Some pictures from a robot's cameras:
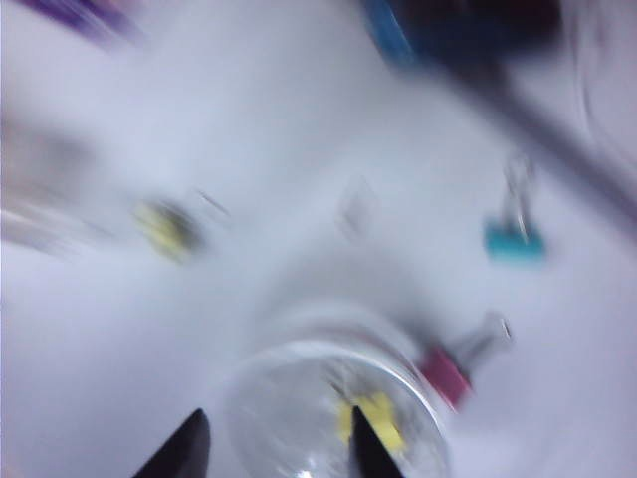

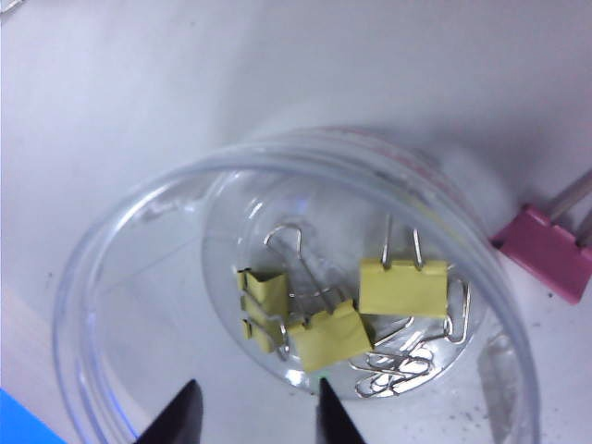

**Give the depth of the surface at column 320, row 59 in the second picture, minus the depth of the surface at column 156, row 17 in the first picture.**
-11.9 cm

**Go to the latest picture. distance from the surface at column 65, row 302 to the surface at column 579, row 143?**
19.8 cm

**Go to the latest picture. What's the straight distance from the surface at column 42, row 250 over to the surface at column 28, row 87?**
6.6 cm

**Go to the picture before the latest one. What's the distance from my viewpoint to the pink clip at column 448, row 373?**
22.8 cm

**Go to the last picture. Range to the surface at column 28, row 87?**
15.7 cm

